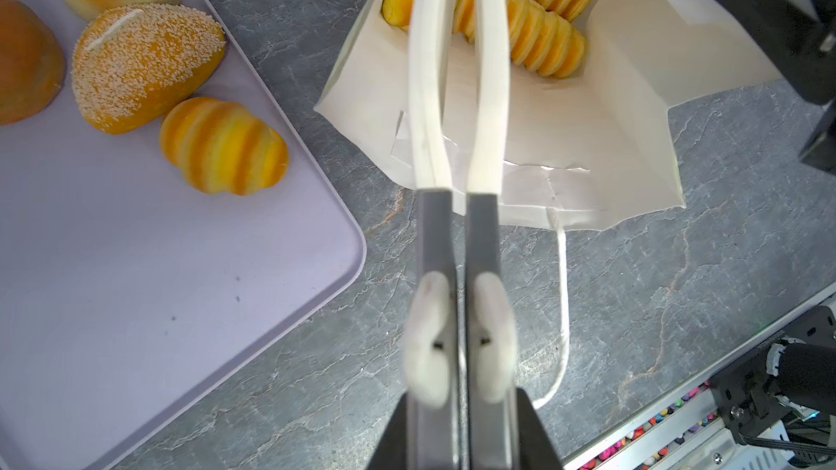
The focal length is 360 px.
Answer false or true: in the wrist camera view, the gripper is to the right of the ridged roll @ [223, 146]. Answer in JSON.

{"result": "true"}

If a waterline drawn on the image rose steadily from its bottom edge, which of the seeded roll @ [145, 63] or the ridged roll @ [223, 146] would it reach last? Answer in JSON.

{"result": "the seeded roll"}

If the lavender tray @ [108, 309] were pushed sideways toward the image's nearest edge, would it go right or left? Answer in JSON.

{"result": "left"}

